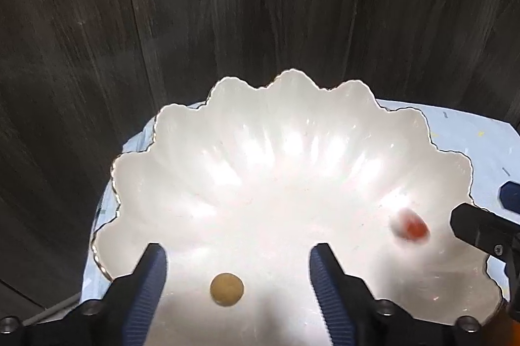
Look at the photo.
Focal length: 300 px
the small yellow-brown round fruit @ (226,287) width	2.4 centimetres
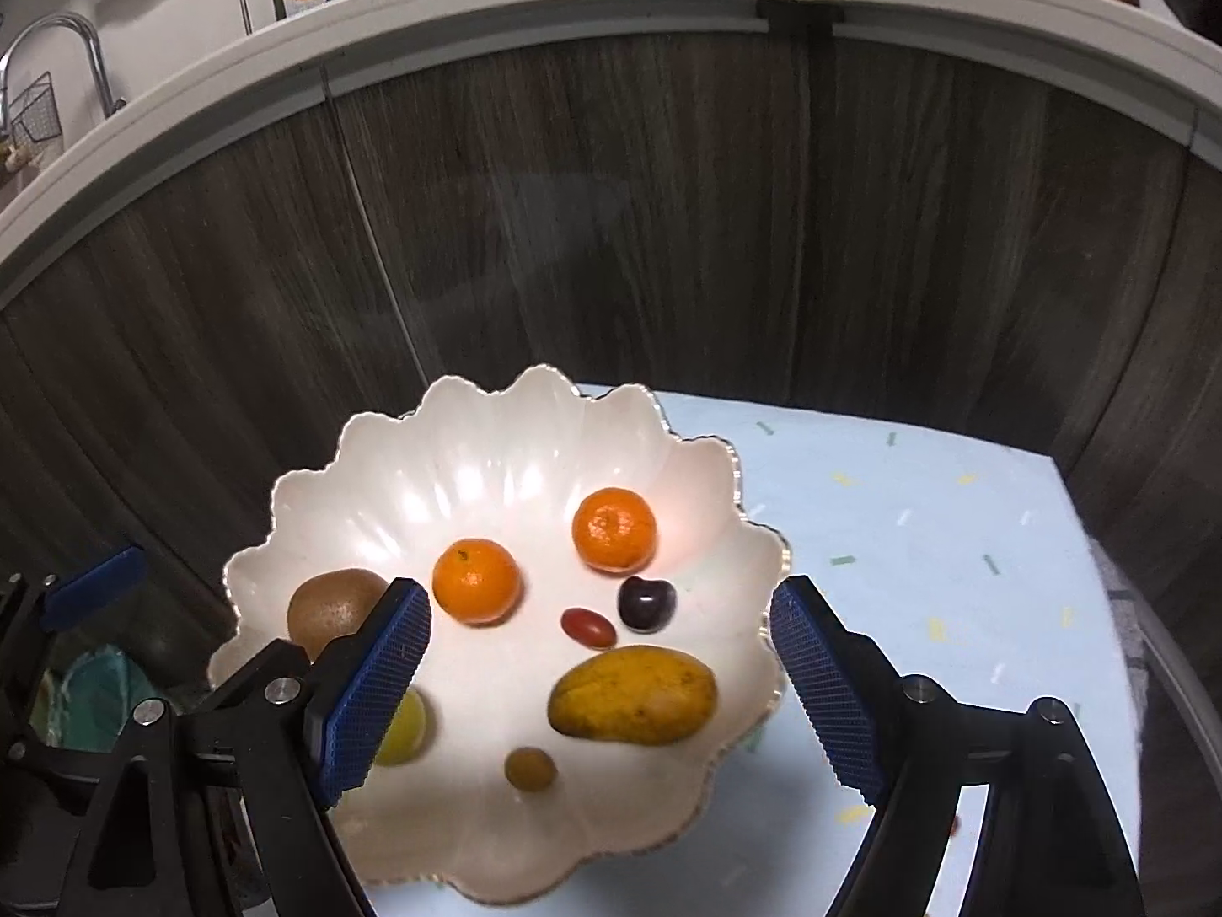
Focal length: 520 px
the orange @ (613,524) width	4.4 centimetres
